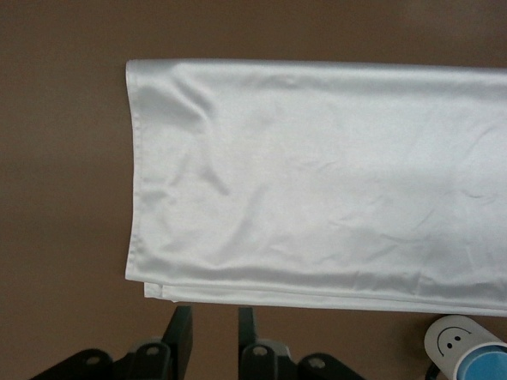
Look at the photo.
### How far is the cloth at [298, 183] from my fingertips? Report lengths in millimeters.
I estimate 347 millimeters.

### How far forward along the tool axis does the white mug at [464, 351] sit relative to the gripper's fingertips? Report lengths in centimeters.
26.6 centimeters.

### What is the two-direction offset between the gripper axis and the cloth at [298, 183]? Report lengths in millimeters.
It's 101 millimeters right and 71 millimeters up.

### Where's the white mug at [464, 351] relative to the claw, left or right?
Right, no doubt.

